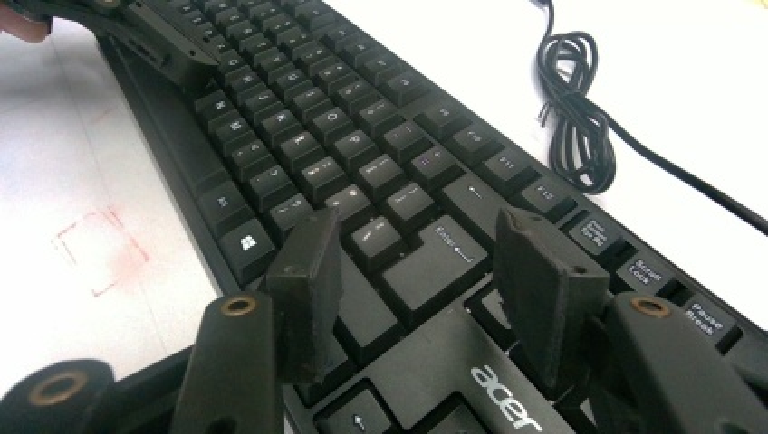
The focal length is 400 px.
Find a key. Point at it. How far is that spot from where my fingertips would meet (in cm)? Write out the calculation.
Where the fingertips would meet: at (414, 239), depth ≈ 11.2 cm
Key: at (450, 263), depth ≈ 13.2 cm
Forward = object depth - fingertip depth = 13.2 - 11.2 = 2.0 cm
Right of the fingertips ≈ 1.3 cm
Down from the fingertips ≈ 0.9 cm
Straight-line distance = √(forward² + right² + down²) = √(2.0² + 1.3² + 0.9²) = 2.5 cm
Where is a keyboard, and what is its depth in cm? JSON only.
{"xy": [321, 127], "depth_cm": 17.3}
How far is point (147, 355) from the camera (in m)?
0.140
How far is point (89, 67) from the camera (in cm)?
24.6
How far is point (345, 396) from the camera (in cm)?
11.4
